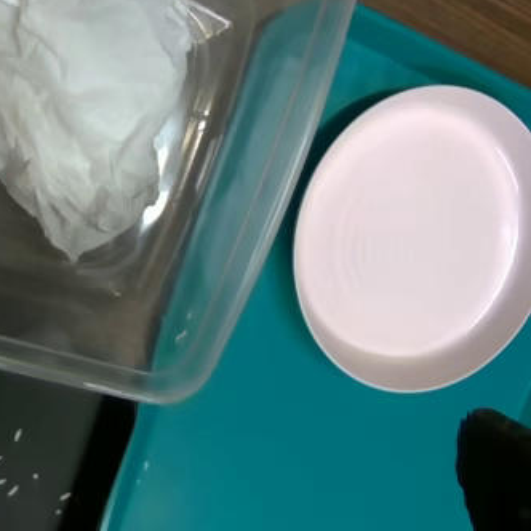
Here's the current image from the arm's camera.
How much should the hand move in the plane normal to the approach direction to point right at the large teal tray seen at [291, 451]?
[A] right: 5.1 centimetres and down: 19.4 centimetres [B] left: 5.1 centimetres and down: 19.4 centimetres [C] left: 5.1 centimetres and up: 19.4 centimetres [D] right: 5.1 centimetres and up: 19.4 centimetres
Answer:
[A] right: 5.1 centimetres and down: 19.4 centimetres
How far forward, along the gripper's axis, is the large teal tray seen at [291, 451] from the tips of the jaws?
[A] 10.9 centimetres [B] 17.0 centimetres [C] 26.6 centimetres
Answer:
[B] 17.0 centimetres
